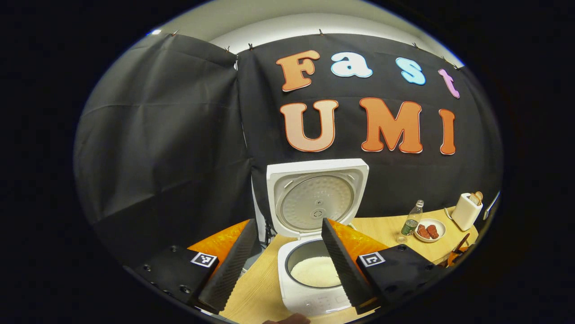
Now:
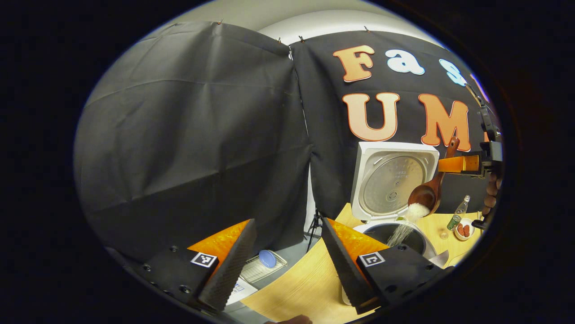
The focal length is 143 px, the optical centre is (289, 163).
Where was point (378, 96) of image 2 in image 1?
[315, 104]
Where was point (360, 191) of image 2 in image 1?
[277, 213]
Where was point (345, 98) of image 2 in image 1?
[282, 108]
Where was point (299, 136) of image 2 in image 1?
[237, 150]
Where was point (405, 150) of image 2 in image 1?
[320, 170]
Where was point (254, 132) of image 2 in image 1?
[186, 151]
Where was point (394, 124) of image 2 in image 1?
[331, 133]
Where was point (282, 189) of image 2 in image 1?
[223, 205]
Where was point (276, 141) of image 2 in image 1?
[210, 158]
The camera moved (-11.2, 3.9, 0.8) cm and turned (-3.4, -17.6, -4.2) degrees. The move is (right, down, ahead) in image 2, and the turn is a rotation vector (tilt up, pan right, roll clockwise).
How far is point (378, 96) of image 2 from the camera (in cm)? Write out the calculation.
Same point in image 1: (315, 104)
Lens distortion: too large to triangulate
Depth by eye ~ 58.4 cm
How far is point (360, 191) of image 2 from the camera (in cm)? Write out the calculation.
Same point in image 1: (277, 213)
Lens distortion: too large to triangulate
Depth by eye ~ 31.0 cm
